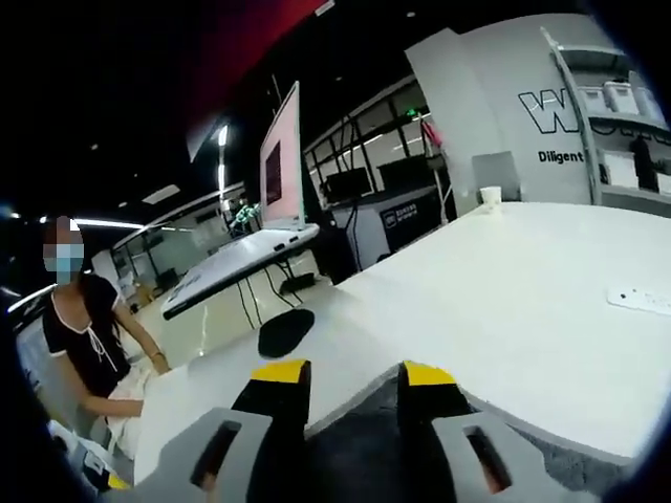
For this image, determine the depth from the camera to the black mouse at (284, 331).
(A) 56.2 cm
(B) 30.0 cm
B
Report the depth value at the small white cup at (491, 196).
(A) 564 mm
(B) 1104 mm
A
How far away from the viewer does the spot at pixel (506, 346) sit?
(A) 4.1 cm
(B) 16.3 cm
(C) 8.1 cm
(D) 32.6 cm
B
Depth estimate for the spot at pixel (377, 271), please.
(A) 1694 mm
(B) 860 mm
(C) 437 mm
C
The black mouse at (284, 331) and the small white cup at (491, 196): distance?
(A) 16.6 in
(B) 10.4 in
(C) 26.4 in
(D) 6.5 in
C
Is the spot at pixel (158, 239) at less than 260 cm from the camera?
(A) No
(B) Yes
A
